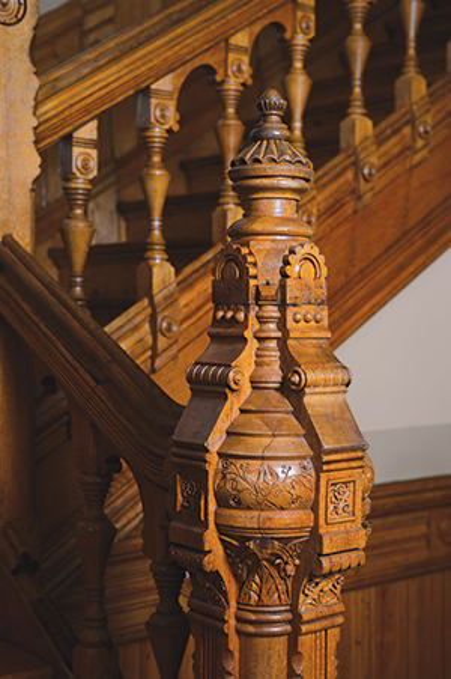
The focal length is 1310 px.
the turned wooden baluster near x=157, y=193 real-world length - 2 feet
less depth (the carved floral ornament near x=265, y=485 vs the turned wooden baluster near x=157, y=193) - the carved floral ornament
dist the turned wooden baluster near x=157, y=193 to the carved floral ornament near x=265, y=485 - 4 feet
